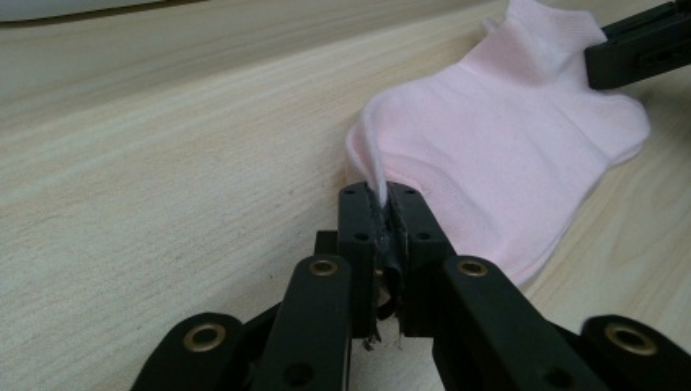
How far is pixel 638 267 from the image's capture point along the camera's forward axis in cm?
13.8

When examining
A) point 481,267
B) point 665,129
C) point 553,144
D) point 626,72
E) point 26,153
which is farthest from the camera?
point 665,129

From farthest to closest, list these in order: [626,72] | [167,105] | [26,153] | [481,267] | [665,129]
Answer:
[665,129]
[626,72]
[167,105]
[26,153]
[481,267]

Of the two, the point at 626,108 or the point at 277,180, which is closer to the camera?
the point at 277,180

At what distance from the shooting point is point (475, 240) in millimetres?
102

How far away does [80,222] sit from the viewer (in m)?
0.095

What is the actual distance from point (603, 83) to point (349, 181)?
153 mm

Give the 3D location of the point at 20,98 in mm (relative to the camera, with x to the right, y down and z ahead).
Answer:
(-101, -30, 109)

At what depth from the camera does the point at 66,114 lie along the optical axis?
11.0 cm

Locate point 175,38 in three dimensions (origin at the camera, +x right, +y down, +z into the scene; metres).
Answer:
(-0.067, -0.062, 0.139)

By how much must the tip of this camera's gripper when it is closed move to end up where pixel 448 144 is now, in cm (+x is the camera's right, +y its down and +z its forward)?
(2.7, -2.5, 1.4)

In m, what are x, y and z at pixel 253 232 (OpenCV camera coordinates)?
(-0.027, 0.011, 0.106)

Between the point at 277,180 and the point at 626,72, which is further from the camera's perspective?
the point at 626,72

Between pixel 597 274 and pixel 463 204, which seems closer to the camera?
pixel 463 204

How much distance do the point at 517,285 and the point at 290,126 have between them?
9.2 centimetres

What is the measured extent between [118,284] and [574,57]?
21.4 cm

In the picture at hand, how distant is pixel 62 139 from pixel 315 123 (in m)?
0.081

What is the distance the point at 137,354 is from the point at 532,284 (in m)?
0.109

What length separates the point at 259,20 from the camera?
157 millimetres

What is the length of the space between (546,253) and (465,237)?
0.034 m

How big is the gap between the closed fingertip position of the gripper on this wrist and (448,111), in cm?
5.6

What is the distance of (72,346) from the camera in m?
0.081

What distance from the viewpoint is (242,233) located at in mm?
105

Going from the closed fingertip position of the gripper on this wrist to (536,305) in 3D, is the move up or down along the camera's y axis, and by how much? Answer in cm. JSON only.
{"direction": "down", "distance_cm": 2.6}

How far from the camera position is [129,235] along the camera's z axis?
0.097 meters

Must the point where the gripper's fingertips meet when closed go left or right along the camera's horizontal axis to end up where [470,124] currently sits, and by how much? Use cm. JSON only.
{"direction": "right", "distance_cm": 3.9}

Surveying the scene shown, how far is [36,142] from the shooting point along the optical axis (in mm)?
104
